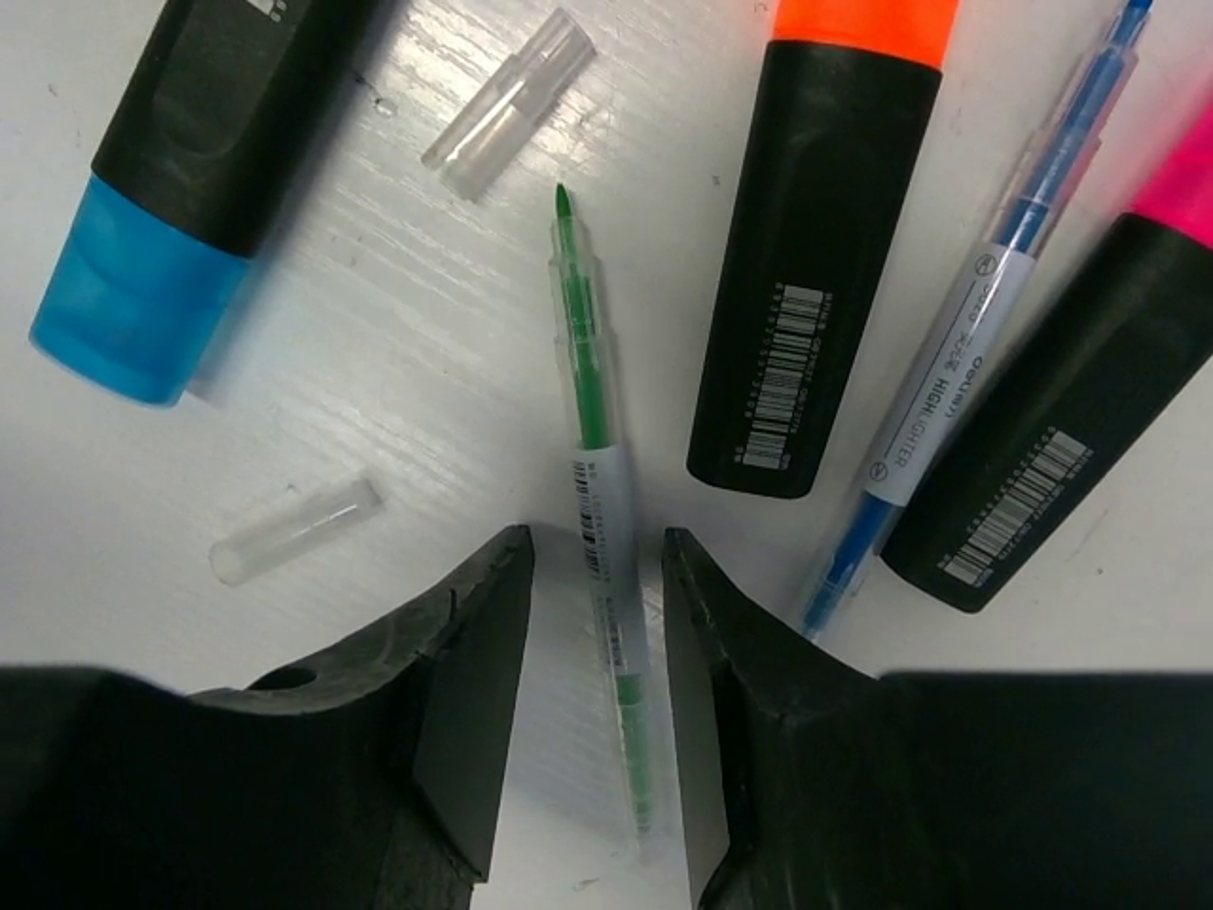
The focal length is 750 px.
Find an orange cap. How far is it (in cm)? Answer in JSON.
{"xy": [912, 29], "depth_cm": 10.7}
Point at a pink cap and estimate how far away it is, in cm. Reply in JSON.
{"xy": [1177, 198], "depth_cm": 11.7}
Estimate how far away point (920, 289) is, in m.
0.133
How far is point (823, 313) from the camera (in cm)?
12.2
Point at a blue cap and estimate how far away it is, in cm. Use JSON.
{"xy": [141, 292], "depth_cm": 12.1}
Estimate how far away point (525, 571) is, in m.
0.144
